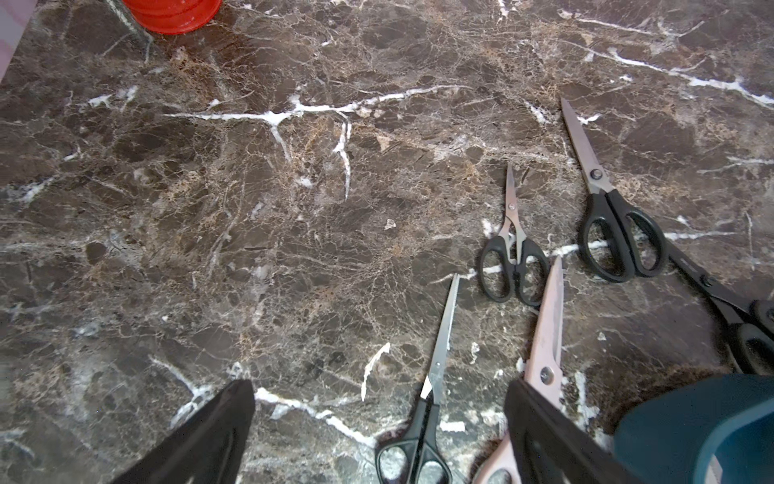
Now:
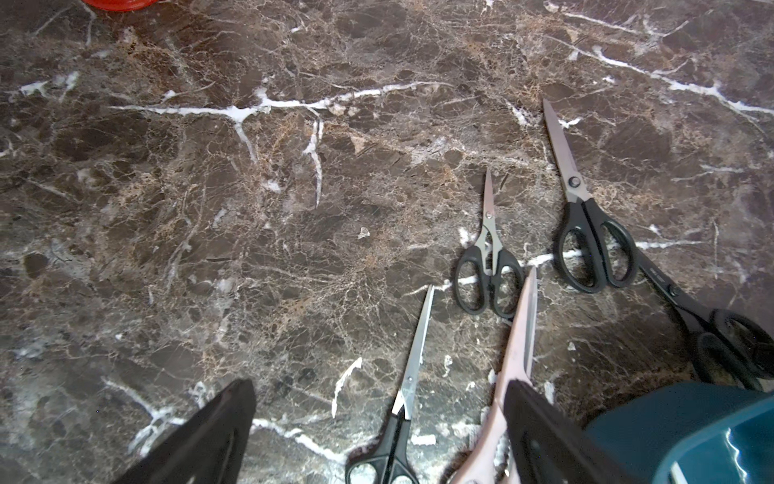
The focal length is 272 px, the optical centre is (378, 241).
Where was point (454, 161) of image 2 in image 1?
[475, 156]
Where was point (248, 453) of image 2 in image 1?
[281, 434]
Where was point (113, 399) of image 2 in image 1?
[159, 376]
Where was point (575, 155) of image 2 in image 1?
[595, 149]
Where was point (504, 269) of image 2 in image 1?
[529, 258]
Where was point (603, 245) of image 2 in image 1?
[630, 236]
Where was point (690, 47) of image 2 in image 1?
[708, 45]
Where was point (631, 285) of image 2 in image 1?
[662, 276]
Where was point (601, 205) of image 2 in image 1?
[625, 197]
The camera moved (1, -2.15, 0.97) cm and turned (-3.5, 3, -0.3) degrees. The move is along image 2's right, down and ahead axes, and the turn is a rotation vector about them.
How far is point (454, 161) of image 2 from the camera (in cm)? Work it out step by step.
Same point in image 1: (475, 156)
Lens distortion: small
Without the rotation = (475, 156) rotated by (3.5, -3, 0.3) degrees = (462, 140)
Parallax in y = 140 - 161 = -21 px
Pixels from centre = 140 - 241 = -101 px
Depth = (focal length * move down - pixels from centre * move ahead) / parallax = (272 * (-2.15) - (-101) * 0.97) / (-21) = (-584.8 - (-97.97)) / (-21) = -486.83 / (-21) = 23.2 cm
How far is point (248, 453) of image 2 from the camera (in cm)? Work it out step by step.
Same point in image 1: (281, 434)
Lens distortion: small, but non-square pixels can throw off triangulation
Depth: about 18.6 cm
